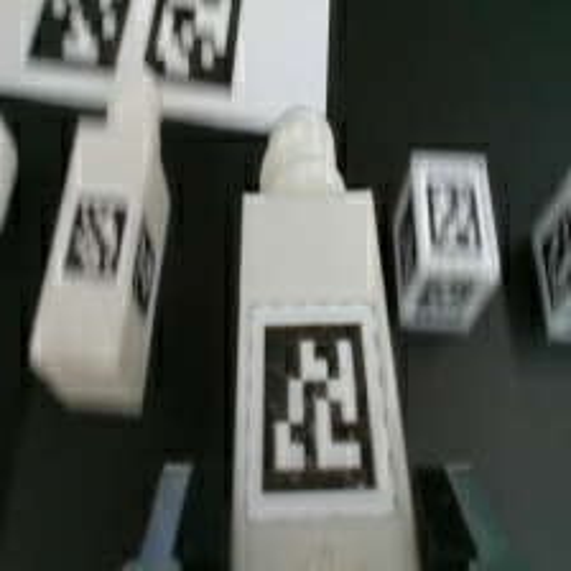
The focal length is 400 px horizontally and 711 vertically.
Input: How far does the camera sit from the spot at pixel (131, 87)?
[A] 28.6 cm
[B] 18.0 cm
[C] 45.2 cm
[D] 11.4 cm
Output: B
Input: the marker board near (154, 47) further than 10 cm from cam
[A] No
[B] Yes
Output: B
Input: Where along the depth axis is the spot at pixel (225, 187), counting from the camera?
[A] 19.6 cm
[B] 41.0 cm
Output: A
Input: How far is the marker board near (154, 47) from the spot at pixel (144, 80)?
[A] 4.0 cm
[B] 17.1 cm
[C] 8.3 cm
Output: A
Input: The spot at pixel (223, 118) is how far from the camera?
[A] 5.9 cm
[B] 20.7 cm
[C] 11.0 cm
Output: B
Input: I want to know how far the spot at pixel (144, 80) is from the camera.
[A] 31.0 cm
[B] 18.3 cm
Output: B
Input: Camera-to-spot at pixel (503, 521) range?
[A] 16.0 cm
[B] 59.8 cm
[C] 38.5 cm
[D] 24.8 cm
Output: A
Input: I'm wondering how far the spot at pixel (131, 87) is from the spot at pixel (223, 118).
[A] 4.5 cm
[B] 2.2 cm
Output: A
